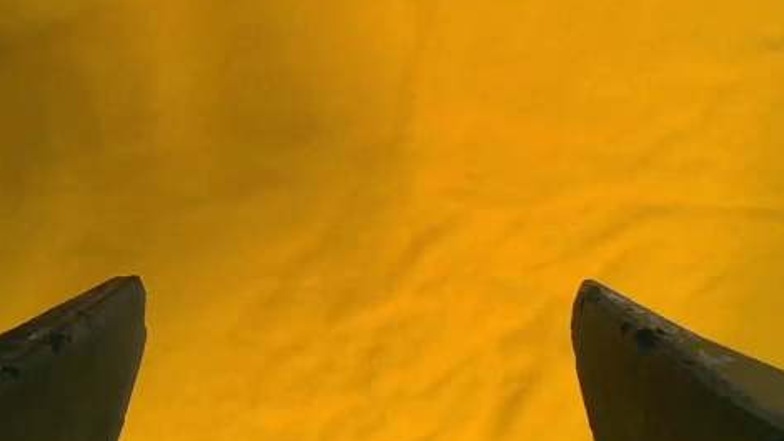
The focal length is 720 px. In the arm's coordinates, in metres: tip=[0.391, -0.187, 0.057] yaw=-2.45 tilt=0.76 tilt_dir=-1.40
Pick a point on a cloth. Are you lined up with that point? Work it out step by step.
Cloth: pixel (345, 62)
Where the gripper would land, going straight down: (284, 243)
Gap right in the picture ~ 0.017 m
Gap up in the picture ~ 0.046 m
Picture right, in the arm's axes = (cos(yaw), sin(yaw)) = (cos(-2.45), sin(-2.45)) = (-0.770, -0.638)
Picture up, in the arm's axes = (-sin(yaw), cos(yaw)) = (0.638, -0.770)
Move = gap right * picture right + gap up * picture up = 0.017 * (-0.770, -0.638) + 0.046 * (0.638, -0.770) = (0.016, -0.046) m
Target = tip + move = (0.391, -0.187) + (0.016, -0.046) = (0.407, -0.233) m
Distance to move = sqrt(0.016**2 + (-0.046)**2) = 0.049 m
Lined up (within 0.02 m)? 0.049 >= 0.02, so no
